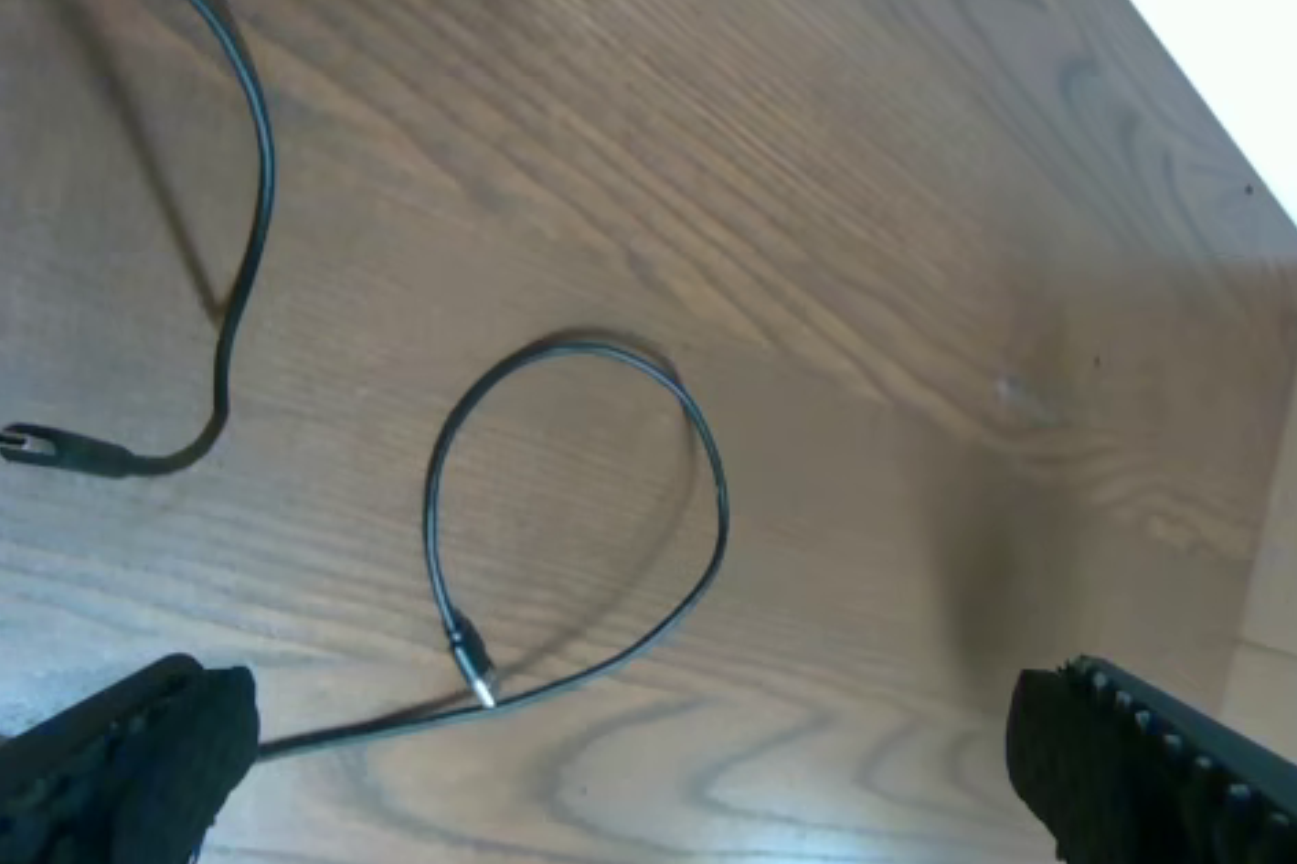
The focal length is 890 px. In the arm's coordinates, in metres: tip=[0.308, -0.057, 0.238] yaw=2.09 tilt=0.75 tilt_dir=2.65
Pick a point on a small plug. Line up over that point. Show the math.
Small plug: pixel (31, 445)
Going straight down, the gripper lands at: (161, 440)
Error right in the picture ≈ -0.035 m
Error up in the picture ≈ 0.001 m
Picture right, in the arm's axes = (cos(yaw), sin(yaw)) = (cos(2.09), sin(2.09)) = (-0.496, 0.868)
Picture up, in the arm's axes = (-sin(yaw), cos(yaw)) = (-0.868, -0.496)
Move = error right * picture right + error up * picture up = -0.035 * (-0.496, 0.868) + 0.001 * (-0.868, -0.496) = (0.016, -0.031) m
Target = tip + move = (0.308, -0.057) + (0.016, -0.031) = (0.324, -0.088) m
Length of the move = sqrt(0.016^2 + (-0.031)^2) = 0.035 m
Lined up before the move (within 0.02 m)? 0.035 >= 0.02, so no
